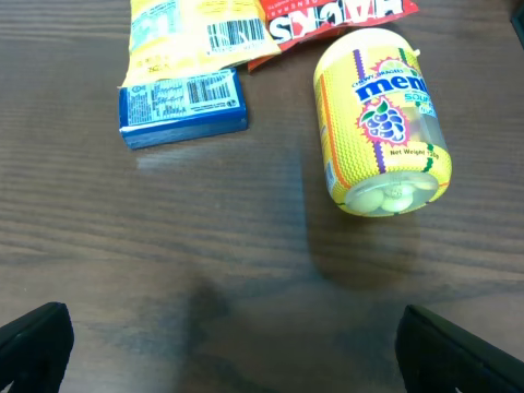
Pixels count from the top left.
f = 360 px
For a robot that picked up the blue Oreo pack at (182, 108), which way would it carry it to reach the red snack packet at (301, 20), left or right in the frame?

Right

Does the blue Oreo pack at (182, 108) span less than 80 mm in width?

Yes

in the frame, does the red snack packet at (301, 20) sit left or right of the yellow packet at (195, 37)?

Right

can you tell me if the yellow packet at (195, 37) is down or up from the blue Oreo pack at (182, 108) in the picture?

Up

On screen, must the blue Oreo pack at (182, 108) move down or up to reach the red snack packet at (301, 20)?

Up

